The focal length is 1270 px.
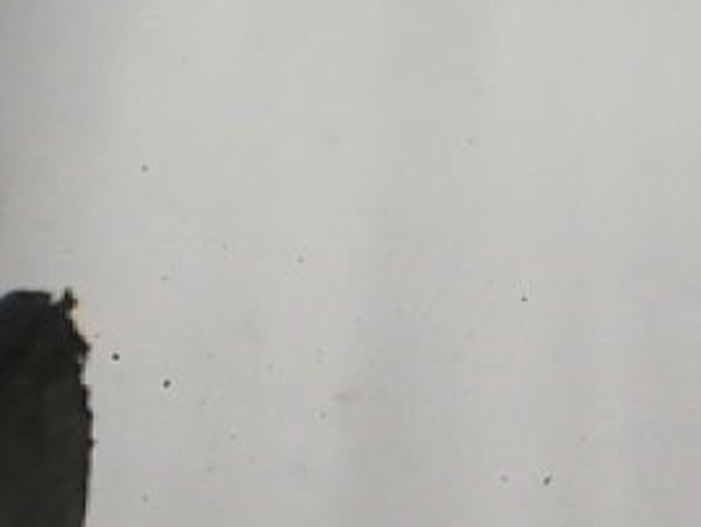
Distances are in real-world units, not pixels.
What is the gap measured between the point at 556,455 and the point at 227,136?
11.3 centimetres

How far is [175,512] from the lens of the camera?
0.299m

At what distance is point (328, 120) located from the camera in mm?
327

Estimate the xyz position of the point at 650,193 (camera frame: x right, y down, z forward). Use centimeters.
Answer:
(7.4, -1.7, 31.5)

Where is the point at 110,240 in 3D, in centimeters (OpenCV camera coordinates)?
(-5.9, -0.6, 32.0)

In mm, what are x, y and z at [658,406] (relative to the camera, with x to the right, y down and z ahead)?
(71, 32, 299)

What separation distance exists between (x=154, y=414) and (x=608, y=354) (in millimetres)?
107

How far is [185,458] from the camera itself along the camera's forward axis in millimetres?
303

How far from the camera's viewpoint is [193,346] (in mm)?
311

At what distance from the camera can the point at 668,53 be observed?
1.071 feet

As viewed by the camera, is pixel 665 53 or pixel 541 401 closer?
pixel 541 401

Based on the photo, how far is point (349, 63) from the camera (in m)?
0.331

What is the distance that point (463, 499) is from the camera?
0.971ft

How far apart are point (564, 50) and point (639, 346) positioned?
8.0 centimetres

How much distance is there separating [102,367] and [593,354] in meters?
0.116

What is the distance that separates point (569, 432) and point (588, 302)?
0.101ft

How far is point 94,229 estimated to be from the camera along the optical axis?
322 millimetres

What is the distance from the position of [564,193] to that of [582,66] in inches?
1.42

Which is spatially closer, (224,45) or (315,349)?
(315,349)

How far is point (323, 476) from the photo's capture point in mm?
299

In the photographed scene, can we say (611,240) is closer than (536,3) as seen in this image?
Yes
